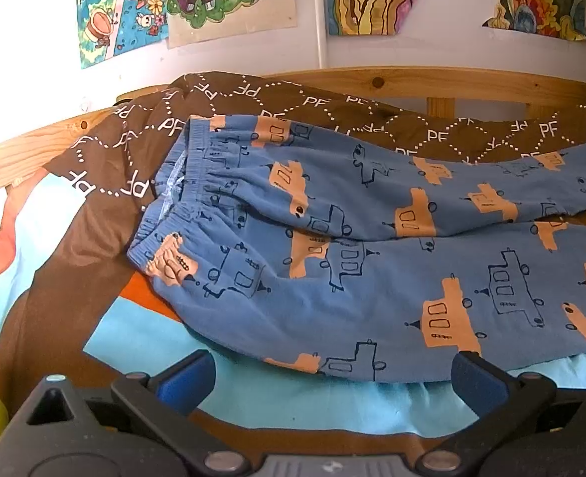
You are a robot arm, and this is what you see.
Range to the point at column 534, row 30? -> 51.1 centimeters.
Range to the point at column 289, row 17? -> 59.5 centimeters.
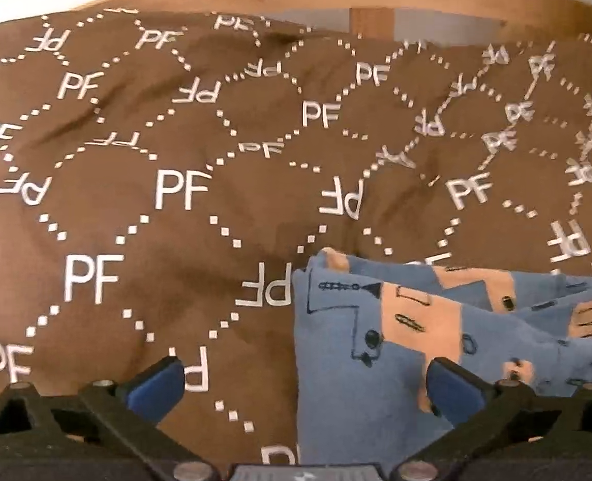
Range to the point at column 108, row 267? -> 18.4 centimeters.
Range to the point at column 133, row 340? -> 18.2 centimeters.
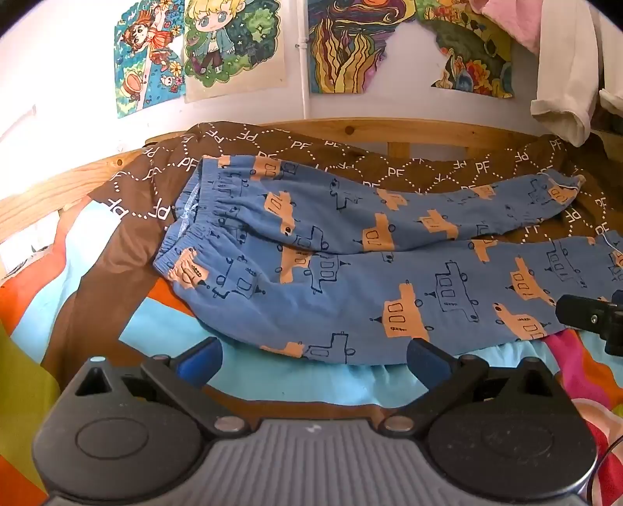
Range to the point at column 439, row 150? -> 55.8 centimeters.
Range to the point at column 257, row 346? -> 23.5 centimeters.
